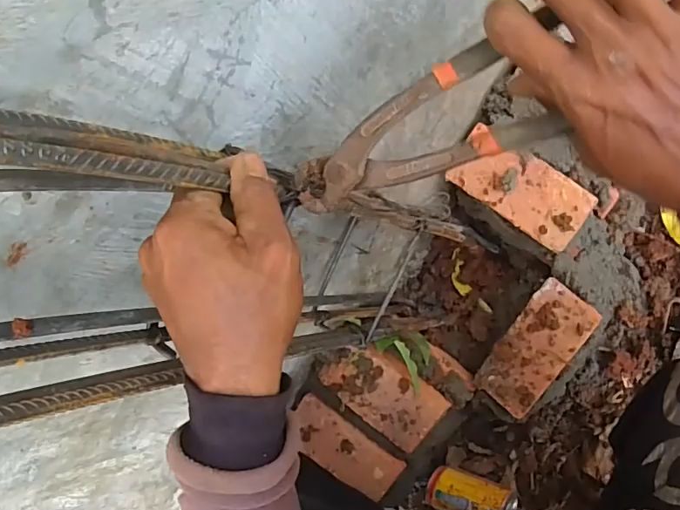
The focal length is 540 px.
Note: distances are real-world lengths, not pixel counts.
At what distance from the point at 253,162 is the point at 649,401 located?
291 mm

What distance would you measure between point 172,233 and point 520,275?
1.806 feet

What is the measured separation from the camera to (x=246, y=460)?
0.750ft

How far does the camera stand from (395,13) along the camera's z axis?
1.252 ft

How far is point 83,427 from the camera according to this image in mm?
384

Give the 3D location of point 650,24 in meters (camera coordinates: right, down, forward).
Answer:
(0.110, -0.093, 0.164)

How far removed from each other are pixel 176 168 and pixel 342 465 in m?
0.527

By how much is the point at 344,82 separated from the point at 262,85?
0.083 meters

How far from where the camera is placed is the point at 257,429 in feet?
0.759

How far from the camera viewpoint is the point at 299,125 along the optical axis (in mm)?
386

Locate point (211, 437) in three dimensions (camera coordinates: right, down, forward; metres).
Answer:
(-0.060, 0.080, 0.229)

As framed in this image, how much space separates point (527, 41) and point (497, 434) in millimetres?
620

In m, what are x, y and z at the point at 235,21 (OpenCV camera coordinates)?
(-0.061, -0.135, 0.282)

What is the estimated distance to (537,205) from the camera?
1.841 ft

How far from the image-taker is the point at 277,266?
0.240m

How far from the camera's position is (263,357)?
0.233 metres

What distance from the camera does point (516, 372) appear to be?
59.5 centimetres
